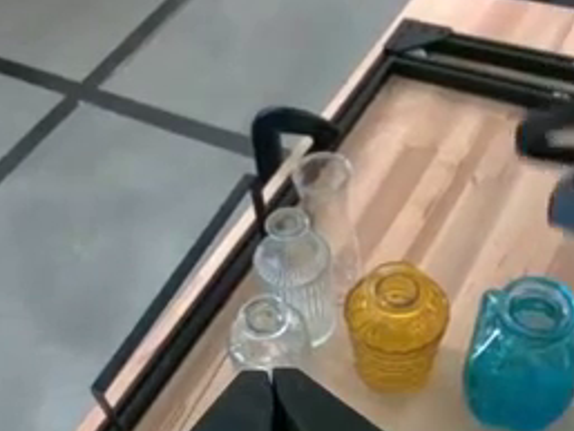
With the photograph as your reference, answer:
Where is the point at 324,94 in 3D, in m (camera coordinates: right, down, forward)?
(0.105, -0.356, 2.227)

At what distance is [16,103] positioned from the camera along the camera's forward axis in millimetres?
2347

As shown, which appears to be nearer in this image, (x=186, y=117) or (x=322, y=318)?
(x=322, y=318)

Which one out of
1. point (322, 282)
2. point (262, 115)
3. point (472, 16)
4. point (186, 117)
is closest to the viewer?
point (322, 282)

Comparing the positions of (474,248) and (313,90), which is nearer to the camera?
(474,248)

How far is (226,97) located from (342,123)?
1.491m

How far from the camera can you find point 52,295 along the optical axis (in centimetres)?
179.2

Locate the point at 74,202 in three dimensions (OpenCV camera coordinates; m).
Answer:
(-0.605, -0.038, 2.013)

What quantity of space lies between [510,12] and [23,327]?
1.333 metres

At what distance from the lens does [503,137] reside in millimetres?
796

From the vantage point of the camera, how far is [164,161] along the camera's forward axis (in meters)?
2.089

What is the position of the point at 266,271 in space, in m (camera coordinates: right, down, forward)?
(-0.016, 0.042, 0.536)

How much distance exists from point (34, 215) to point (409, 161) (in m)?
1.474

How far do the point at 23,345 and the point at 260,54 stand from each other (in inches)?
48.07

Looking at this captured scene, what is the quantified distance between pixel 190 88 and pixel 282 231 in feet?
6.128

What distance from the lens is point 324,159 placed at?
59.8 centimetres

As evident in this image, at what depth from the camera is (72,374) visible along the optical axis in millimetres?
1631

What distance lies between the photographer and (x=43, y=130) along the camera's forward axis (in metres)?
2.243

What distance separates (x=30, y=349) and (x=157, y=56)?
1.159m

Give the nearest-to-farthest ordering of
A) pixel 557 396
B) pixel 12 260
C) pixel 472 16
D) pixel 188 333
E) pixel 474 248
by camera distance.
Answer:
pixel 557 396, pixel 188 333, pixel 474 248, pixel 472 16, pixel 12 260

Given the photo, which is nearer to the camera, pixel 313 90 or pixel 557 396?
pixel 557 396

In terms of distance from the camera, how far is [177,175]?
204.8cm

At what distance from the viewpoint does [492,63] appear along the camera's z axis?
86.3cm
